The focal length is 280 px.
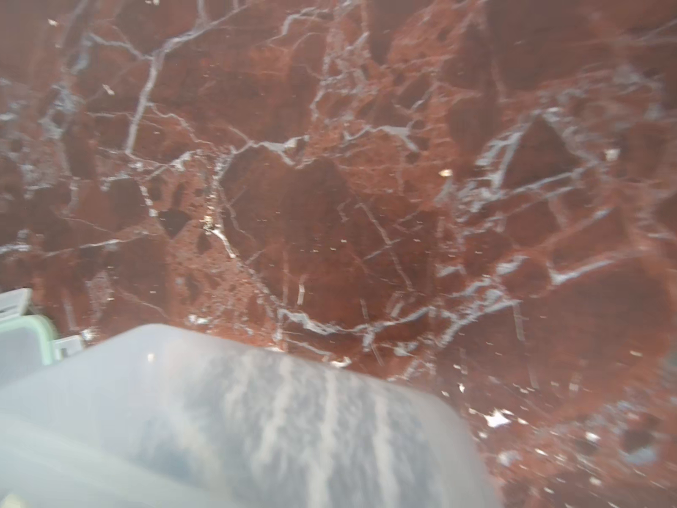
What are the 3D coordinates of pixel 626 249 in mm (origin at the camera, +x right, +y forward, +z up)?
(170, 180, 2)

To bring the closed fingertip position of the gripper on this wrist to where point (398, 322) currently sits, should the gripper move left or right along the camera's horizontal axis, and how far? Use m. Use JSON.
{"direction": "right", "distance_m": 0.046}

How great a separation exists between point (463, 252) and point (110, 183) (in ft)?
0.961

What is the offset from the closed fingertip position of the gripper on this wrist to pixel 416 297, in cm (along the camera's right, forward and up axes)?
(5.8, 10.3, 2.3)

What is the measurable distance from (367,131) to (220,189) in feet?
0.395

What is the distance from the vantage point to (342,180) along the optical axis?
0.208 m

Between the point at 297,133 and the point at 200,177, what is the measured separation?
86 mm

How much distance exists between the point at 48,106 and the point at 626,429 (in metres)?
0.501

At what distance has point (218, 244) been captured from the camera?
0.730 ft

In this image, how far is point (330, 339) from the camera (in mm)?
207

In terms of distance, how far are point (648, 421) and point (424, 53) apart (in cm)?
25.0

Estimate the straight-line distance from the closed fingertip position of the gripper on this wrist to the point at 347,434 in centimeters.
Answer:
9.8

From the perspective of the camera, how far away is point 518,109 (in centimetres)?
19.0

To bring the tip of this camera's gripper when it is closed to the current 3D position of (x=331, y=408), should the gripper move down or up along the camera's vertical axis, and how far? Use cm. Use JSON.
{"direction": "down", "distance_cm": 4.3}

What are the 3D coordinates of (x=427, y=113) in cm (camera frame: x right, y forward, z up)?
(6.0, 19.9, 8.9)

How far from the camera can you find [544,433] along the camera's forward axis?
0.602 ft

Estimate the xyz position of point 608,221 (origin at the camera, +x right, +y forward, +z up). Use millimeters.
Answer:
(161, 182, 18)

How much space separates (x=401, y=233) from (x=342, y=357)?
0.092 m

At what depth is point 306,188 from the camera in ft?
0.694

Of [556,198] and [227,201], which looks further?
[227,201]

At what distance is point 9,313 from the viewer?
0.254 m

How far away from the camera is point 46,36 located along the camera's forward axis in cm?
25.4

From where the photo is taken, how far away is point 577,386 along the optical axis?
0.182 m

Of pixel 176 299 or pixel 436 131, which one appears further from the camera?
pixel 176 299
